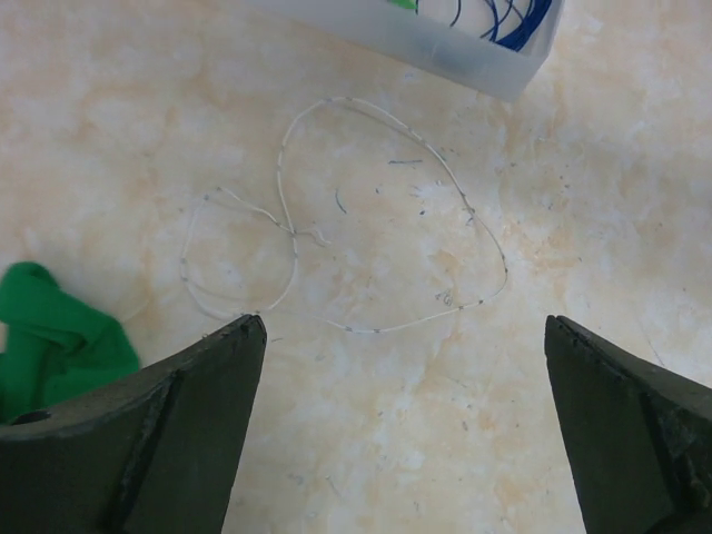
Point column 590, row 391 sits 0.107 m from the camera.
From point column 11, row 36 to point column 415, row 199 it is 0.307 m.
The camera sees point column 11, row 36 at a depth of 0.360 m.
